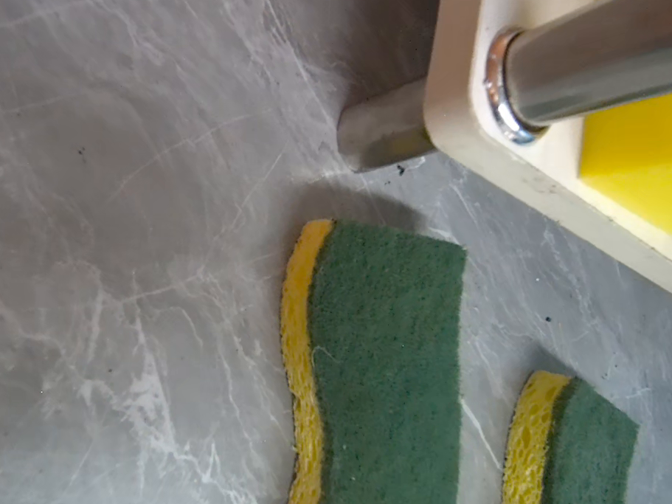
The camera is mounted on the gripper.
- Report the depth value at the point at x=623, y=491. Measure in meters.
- 0.284 m
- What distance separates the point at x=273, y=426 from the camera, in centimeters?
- 17.6 cm
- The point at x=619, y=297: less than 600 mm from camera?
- yes
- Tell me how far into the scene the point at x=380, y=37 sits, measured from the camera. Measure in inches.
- 8.6 in
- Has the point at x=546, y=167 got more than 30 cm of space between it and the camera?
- no
